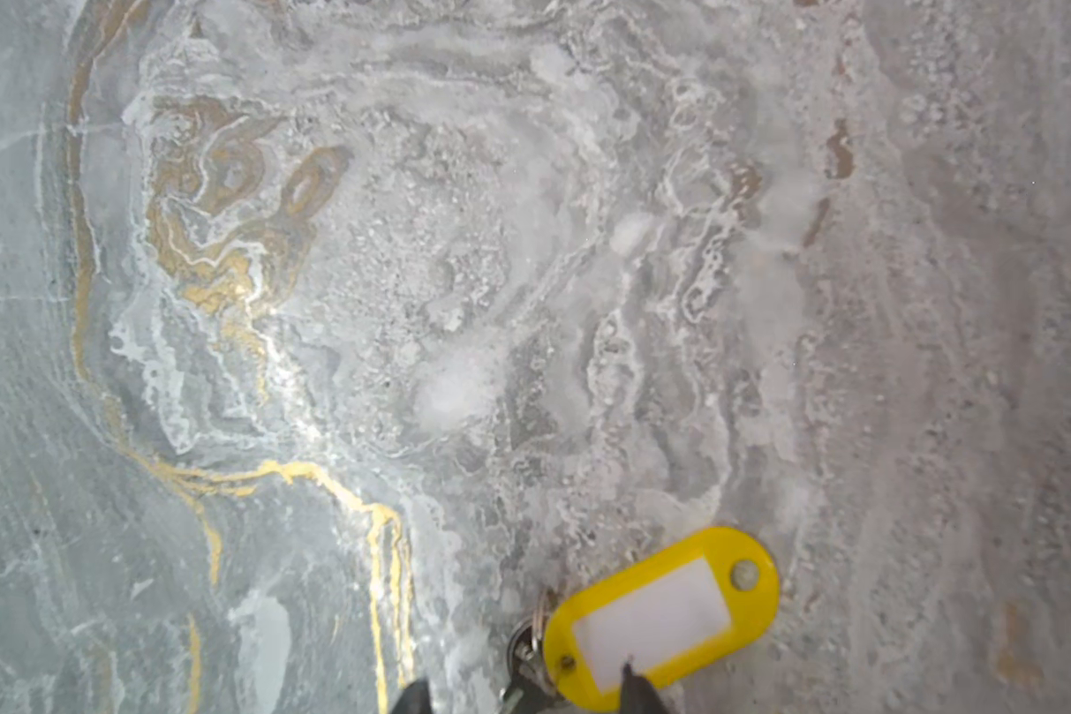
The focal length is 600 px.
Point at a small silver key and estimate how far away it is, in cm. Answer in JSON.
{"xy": [528, 697], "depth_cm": 12.3}
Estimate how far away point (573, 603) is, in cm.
12.2
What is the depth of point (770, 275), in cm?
12.4
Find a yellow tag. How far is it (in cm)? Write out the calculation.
Position in the image: (687, 605)
Edges: (549, 675), (772, 563)
Size in the image = sqrt((772 - 549)**2 + (675 - 563)**2) = 250 px
Actual size ~ 5.0 cm
Depth = focal length * actual size / size in the image = 600 * 5.0 / 250 = 12.0 cm
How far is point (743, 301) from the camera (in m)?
0.12
